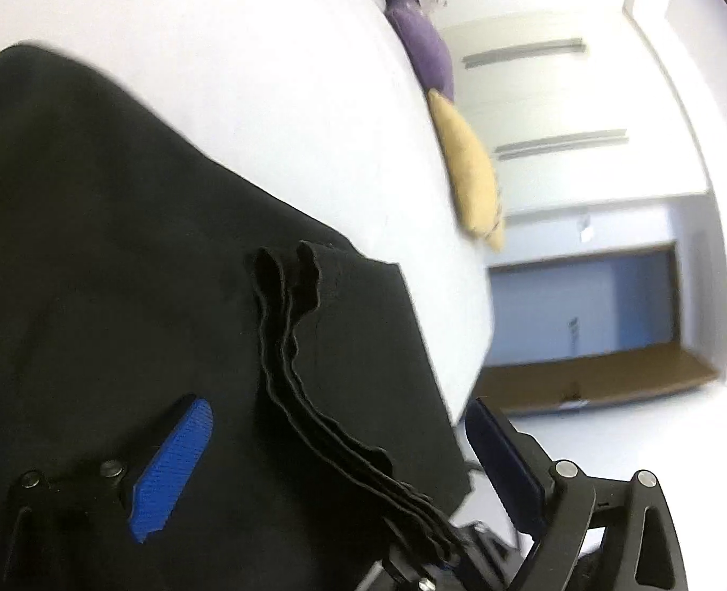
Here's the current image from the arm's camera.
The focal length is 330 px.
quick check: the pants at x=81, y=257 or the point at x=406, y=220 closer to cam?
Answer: the pants at x=81, y=257
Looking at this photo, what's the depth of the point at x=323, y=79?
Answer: 227 mm
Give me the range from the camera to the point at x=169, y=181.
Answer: 101 mm
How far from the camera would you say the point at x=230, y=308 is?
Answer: 123 mm
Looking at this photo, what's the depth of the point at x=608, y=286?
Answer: 2277 mm
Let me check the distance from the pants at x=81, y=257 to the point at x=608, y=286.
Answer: 3136 mm
